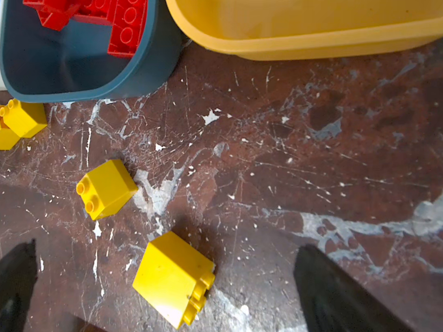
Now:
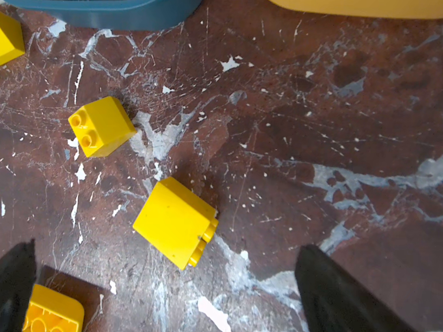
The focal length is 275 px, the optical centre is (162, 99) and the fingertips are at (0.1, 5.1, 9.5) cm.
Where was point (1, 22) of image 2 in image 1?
[24, 105]
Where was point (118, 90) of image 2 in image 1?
[120, 151]
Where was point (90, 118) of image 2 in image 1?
[93, 184]
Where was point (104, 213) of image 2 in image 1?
[118, 268]
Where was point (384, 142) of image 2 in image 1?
[371, 185]
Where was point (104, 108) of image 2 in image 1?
[105, 172]
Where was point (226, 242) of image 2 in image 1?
[226, 296]
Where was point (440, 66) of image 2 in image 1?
[422, 97]
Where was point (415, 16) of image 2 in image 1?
[383, 51]
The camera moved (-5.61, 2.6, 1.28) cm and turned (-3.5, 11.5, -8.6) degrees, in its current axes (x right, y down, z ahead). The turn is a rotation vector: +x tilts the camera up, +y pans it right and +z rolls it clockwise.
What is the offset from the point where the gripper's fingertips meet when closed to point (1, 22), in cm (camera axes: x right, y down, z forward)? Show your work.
In image 1: (24, 105)
Lens distortion: small
Corrected for the turn = (24, 105) rotated by (3.5, -11.5, 8.6) degrees = (-52, 60)
Parallax in x = -52 - 1 = -53 px
Pixels from centre = -52 - 162 = -214 px
Depth = (focal length * move right - pixels from centre * move ahead) / parallax = (275 * (-5.61) - (-214) * 1.28) / (-53) = (-1542.75 - (-273.92)) / (-53) = -1268.83 / (-53) = 23.9 cm
Right of the camera ~ -13.9 cm
Down from the camera ~ -6.3 cm
Offset = (right, down, depth) - fingertips = (-13.9, -6.3, 23.9) - (0.1, 5.1, 9.5) = (-14.0, -11.4, 14.4) cm
If I closed now, would that point be between the fingertips? no
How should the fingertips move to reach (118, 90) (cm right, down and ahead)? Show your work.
In image 1: (120, 151)
Lens distortion: small
Corrected for the turn = (120, 151) rotated by (3.5, -11.5, 8.6) degrees = (55, 125)
Parallax in x = 55 - 118 = -63 px
Pixels from centre = 55 - 162 = -107 px
Depth = (focal length * move right - pixels from centre * move ahead) / parallax = (275 * (-5.61) - (-107) * 1.28) / (-63) = (-1542.75 - (-136.96)) / (-63) = -1405.79 / (-63) = 22.3 cm
Right of the camera = (x - centre x) * depth / focal length = (118 - 162) * 22.3 / 275 = -3.6 cm
Down from the camera = (y - centre y) * depth / focal length = (90 - 99) * 22.3 / 275 = -0.7 cm
Offset = (right, down, depth) - fingertips = (-3.6, -0.7, 22.3) - (0.1, 5.1, 9.5) = (-3.7, -5.8, 12.8) cm
If I closed now, would that point be between the fingertips? no
